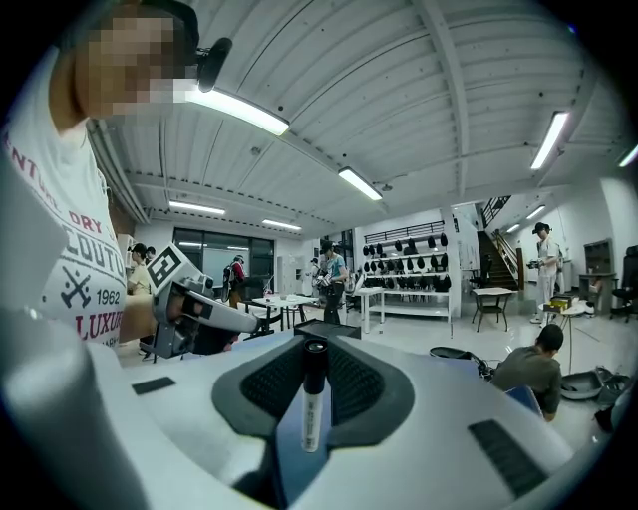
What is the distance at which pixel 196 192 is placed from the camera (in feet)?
7.185

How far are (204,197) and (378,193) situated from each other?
3.516 m

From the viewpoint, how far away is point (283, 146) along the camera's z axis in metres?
1.766

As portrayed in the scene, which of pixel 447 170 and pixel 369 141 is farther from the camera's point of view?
pixel 447 170

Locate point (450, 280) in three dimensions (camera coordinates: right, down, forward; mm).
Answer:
(2536, 437, 2337)

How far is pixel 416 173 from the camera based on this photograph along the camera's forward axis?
1993 mm

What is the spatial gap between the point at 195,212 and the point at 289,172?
2884mm

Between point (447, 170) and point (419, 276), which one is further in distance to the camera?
point (419, 276)

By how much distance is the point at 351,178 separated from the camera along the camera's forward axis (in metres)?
2.013

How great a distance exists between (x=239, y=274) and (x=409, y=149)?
3563 mm

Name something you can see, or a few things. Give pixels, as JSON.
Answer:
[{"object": "pen", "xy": [314, 398]}]

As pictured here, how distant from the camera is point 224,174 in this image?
2129 millimetres

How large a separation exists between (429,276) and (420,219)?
5867mm

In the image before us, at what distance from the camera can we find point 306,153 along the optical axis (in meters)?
1.678

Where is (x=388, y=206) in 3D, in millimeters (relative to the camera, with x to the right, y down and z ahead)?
(1872, -1374, 3708)

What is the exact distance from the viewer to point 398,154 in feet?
6.204

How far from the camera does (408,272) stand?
10.093ft

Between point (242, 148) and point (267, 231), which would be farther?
point (267, 231)
